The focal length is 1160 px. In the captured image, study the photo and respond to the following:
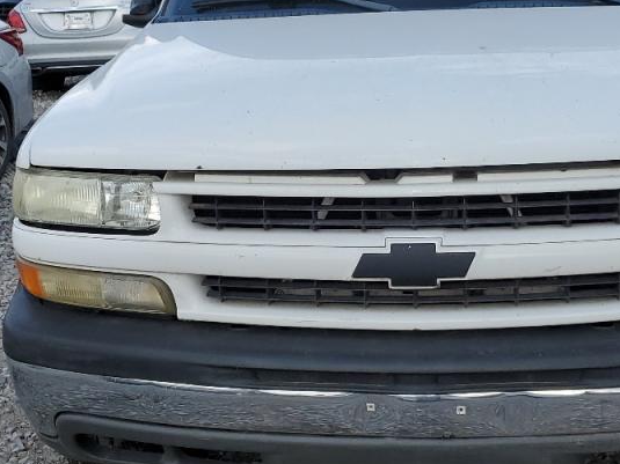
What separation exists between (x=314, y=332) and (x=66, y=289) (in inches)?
23.4

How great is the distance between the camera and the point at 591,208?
239 cm

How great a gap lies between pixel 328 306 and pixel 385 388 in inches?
8.9

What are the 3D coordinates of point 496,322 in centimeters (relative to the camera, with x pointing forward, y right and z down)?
(238, 39, 19)

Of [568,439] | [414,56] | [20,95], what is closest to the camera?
[568,439]

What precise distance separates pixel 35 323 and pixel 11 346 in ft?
0.25

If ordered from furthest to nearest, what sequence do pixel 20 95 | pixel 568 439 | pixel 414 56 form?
pixel 20 95 > pixel 414 56 > pixel 568 439

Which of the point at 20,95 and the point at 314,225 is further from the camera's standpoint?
the point at 20,95

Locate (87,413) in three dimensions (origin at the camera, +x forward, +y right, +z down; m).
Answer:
(2.59, -0.48, 0.40)

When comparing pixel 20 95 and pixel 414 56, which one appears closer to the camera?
pixel 414 56

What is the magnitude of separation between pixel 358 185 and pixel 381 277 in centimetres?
20

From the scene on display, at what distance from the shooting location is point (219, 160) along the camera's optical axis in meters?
2.47

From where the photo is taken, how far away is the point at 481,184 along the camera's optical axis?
7.73ft

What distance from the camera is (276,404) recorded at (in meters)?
2.42

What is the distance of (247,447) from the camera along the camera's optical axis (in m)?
2.47

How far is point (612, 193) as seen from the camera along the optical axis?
2387 mm

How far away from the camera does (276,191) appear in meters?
2.45

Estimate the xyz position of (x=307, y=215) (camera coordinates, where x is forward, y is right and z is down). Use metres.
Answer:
(2.48, 0.00, -0.03)

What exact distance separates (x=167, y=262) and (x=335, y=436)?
1.72 ft

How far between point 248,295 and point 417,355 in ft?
1.35

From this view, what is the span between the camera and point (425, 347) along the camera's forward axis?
2385 mm

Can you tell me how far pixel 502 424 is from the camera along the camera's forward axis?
2.34 meters
